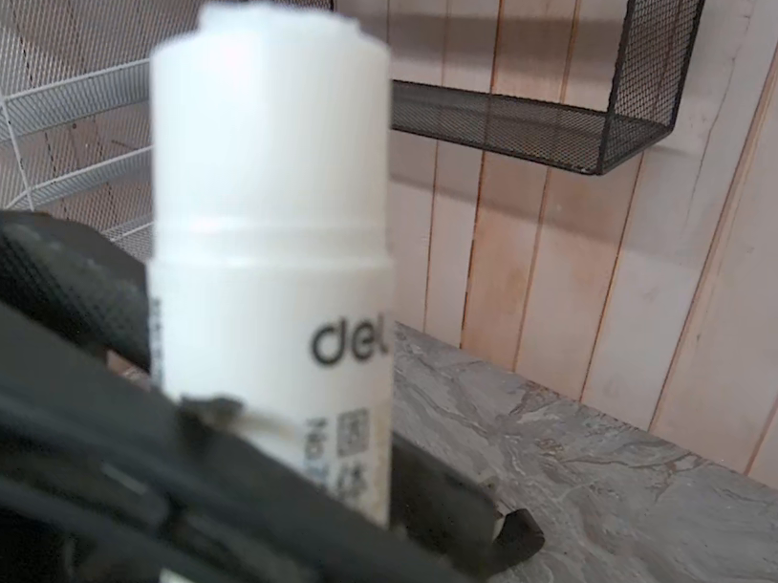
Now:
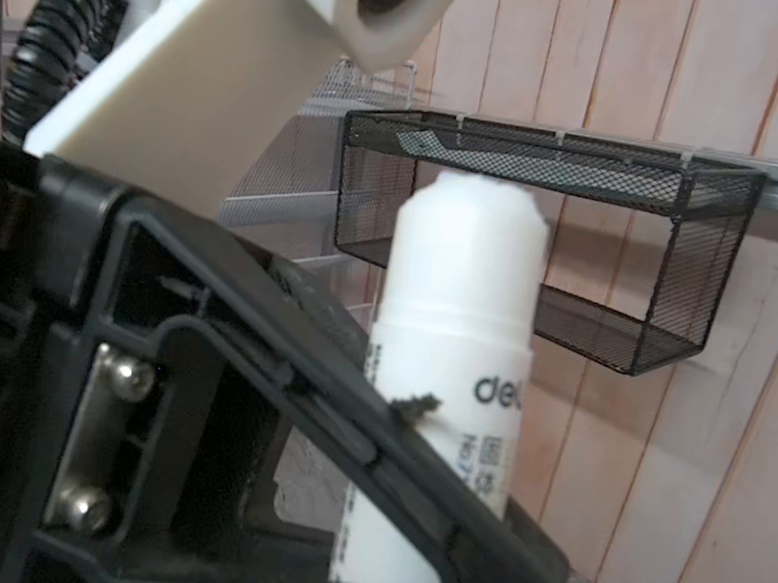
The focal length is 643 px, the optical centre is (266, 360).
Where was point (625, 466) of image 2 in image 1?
[599, 276]
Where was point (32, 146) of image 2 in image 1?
moved
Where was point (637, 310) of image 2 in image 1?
[597, 99]
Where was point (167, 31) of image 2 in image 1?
moved
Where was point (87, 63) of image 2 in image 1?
moved
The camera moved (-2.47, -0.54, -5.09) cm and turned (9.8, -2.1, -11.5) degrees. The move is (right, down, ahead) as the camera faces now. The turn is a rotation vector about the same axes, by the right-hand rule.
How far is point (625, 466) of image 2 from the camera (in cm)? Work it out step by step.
In image 1: (599, 276)
Lens distortion: small
Corrected for the turn = (599, 276) rotated by (-9.8, 2.1, 11.5) degrees = (629, 457)
Disparity in y = 457 - 466 = -9 px, too small to triangulate
Depth ≈ 61.4 cm
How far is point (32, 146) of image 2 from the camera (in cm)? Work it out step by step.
In image 1: it moved, so can't triangulate
Depth ≈ 11.5 cm
